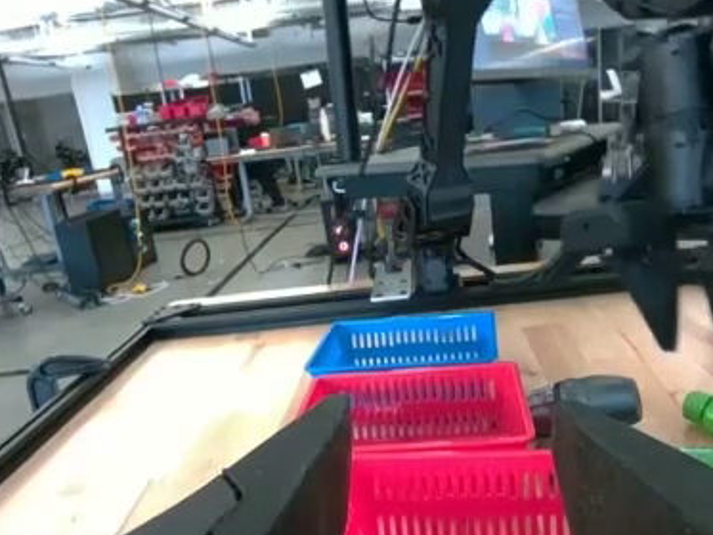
fingertips to the red baskets at pixel 429,415 under 60 centimetres? yes
